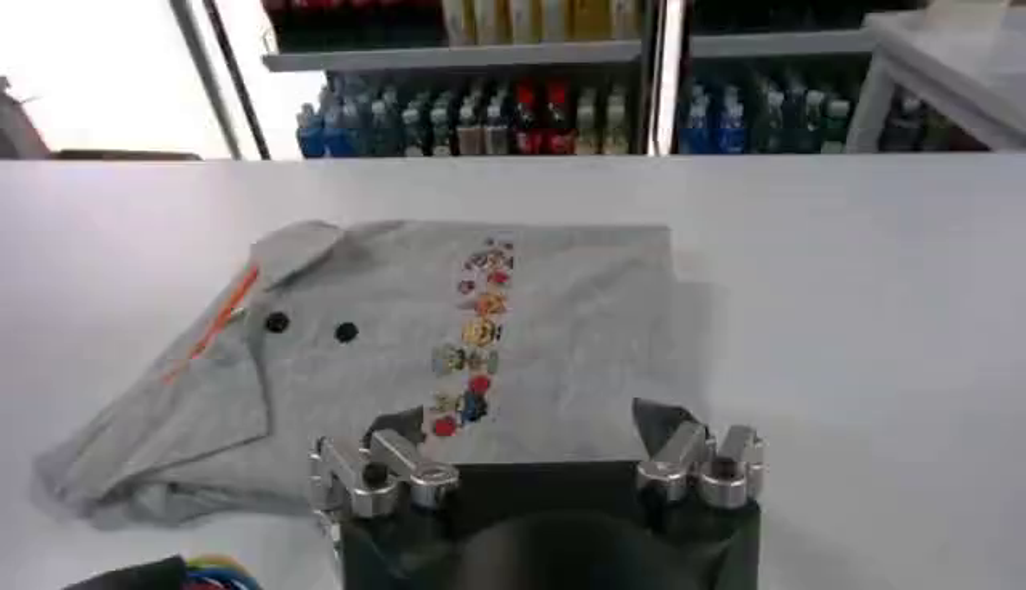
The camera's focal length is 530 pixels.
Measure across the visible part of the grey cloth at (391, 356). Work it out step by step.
Physical size ≈ 32.1 cm
Edge pixels: (138, 382), (671, 328)
Size in pixels = √((671 - 138)² + (382 - 328)²) = 536 px
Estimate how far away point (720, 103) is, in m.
1.244
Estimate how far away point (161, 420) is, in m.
0.283
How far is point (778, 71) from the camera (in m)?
1.272
